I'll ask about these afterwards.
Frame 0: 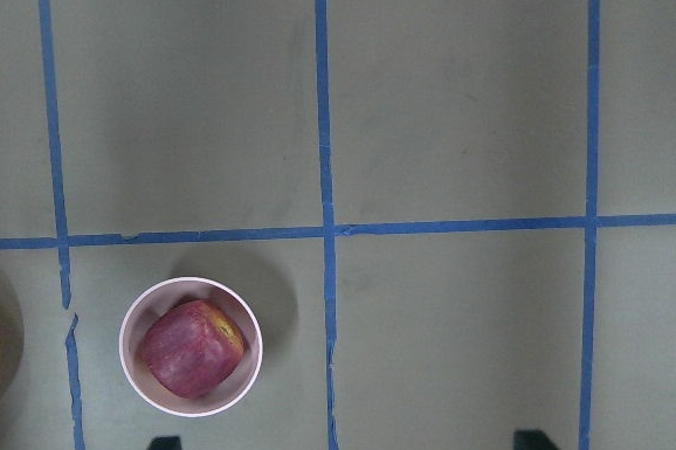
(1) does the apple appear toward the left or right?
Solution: Left.
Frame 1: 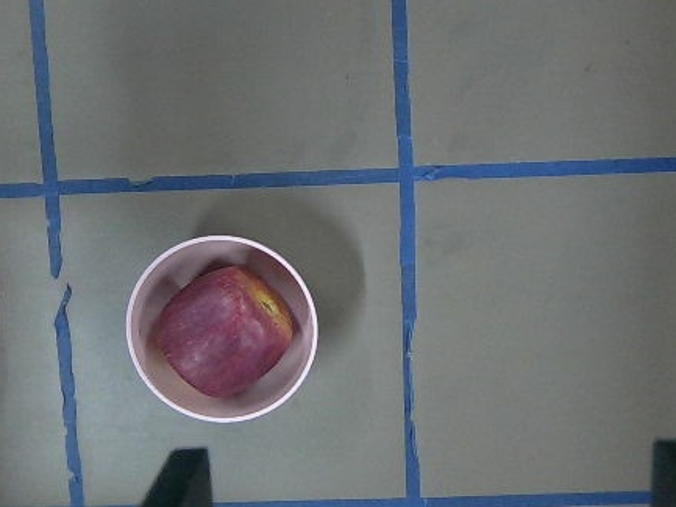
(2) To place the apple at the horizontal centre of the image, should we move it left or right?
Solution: Right.
